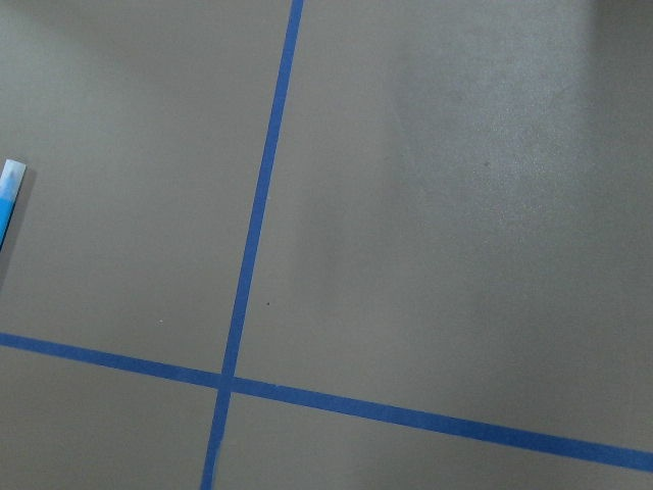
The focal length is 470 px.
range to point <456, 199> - 31.1cm.
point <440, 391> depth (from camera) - 28.7cm.
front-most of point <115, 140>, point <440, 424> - Point <440, 424>.
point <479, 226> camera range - 30.3cm.
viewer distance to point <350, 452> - 29.4cm.
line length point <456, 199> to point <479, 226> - 2.3cm.
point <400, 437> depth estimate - 28.8cm.
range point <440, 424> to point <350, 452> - 5.9cm.
